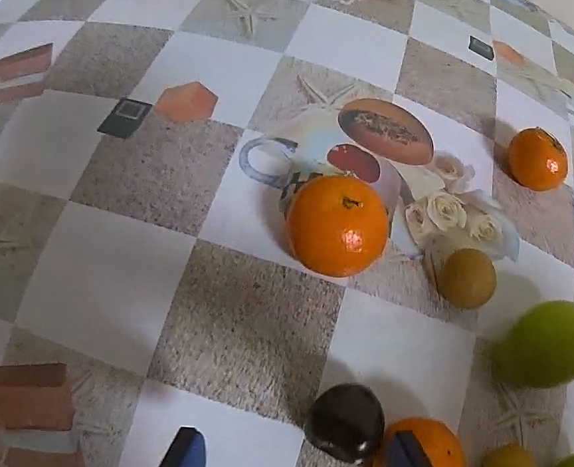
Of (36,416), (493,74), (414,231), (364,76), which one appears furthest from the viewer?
(493,74)

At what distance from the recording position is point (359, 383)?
0.140 meters

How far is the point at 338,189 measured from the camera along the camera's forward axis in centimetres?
15.0

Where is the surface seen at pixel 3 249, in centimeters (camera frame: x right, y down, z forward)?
(-13.0, 0.0, 15.7)

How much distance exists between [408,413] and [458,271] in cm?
6.3

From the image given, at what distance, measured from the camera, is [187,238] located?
16.9 cm

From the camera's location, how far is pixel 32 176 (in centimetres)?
17.3

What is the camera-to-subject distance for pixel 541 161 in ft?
0.618

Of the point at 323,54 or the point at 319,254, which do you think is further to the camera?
the point at 323,54

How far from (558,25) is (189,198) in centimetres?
40.2

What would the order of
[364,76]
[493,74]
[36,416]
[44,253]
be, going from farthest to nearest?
[493,74]
[364,76]
[44,253]
[36,416]

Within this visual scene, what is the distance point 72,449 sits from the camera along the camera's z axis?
0.126m

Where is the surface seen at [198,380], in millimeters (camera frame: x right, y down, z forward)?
(-34, 55, 146)

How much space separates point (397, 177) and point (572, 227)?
0.120 meters

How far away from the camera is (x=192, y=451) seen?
0.309ft

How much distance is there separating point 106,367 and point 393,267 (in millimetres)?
128

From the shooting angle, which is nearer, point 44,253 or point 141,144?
point 44,253

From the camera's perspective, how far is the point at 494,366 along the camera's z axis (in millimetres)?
164

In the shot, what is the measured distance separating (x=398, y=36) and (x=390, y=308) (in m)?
0.185

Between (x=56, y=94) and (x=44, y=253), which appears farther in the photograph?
(x=56, y=94)

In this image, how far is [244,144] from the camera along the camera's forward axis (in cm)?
19.1

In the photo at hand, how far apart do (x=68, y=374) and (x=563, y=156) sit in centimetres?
26.6

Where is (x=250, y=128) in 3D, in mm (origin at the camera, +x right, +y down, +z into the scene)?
(-17, -52, 196)
